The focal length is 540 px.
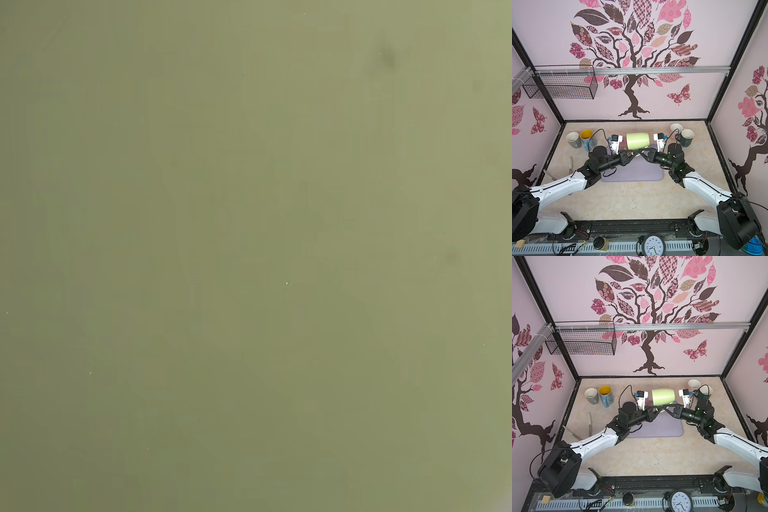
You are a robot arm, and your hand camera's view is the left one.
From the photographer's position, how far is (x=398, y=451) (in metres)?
0.066

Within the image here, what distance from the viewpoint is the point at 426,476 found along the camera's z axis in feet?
0.213

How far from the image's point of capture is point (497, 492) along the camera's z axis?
63 mm

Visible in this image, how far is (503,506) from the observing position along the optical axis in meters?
0.063
